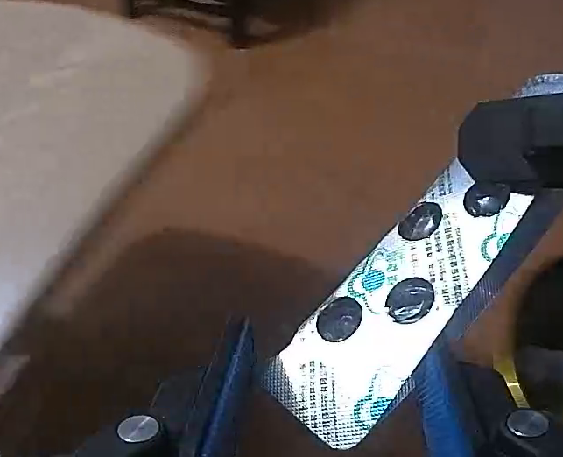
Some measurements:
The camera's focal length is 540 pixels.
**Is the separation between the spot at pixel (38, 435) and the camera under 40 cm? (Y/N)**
N

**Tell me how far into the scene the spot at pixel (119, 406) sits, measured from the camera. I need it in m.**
about 0.685 m

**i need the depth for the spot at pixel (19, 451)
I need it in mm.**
about 644 mm

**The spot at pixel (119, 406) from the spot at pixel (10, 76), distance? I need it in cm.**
about 45.7 cm

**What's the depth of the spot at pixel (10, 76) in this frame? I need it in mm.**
about 424 mm

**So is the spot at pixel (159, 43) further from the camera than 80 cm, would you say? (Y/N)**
N

